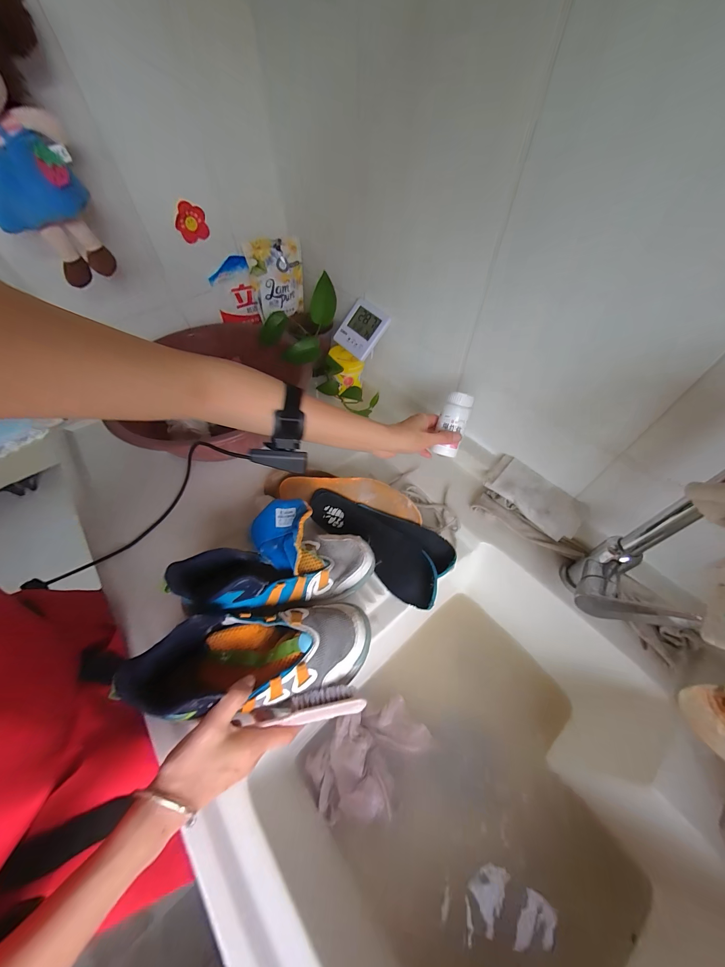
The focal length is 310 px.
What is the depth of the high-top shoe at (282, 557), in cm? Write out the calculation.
Edges: (166, 587), (369, 545)
True size across the line of sight ≈ 26.0 cm
Size in pixels = √((369 - 166)² + (587 - 545)²) = 207 px
Depth = focal length · true size / size in pixels = 310 · 26.0 / 207 = 38.9 cm
